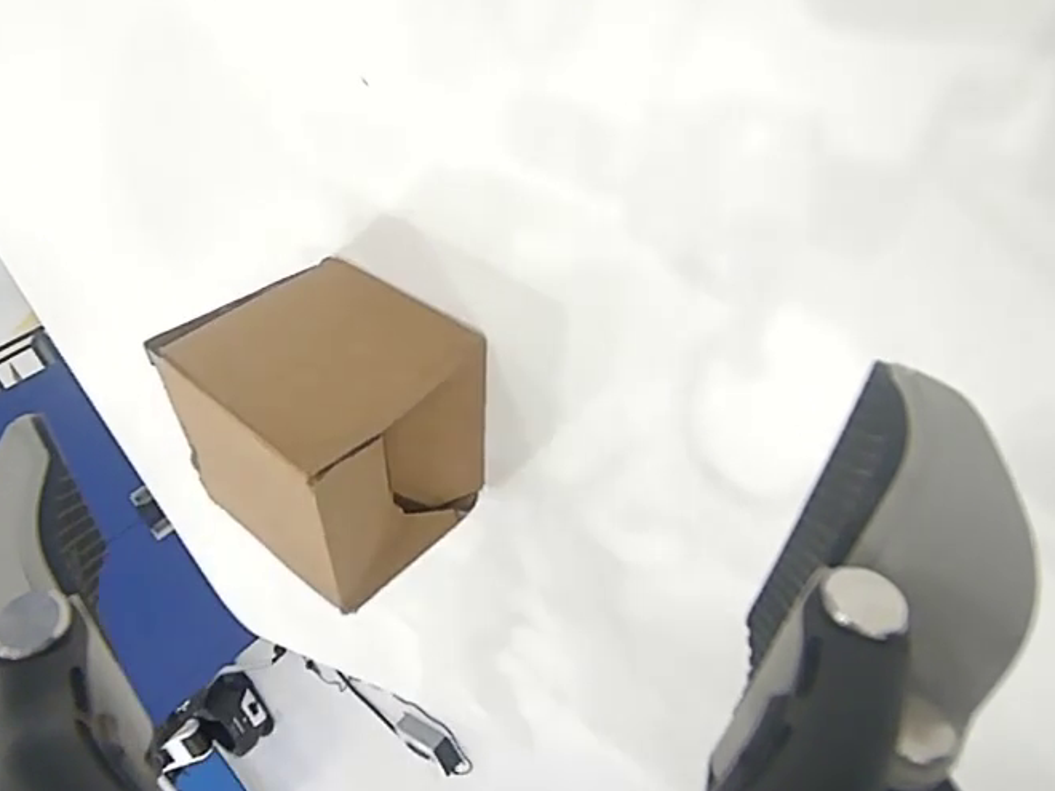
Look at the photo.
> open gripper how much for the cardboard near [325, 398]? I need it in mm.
113 mm
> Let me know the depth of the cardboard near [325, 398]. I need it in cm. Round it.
24 cm
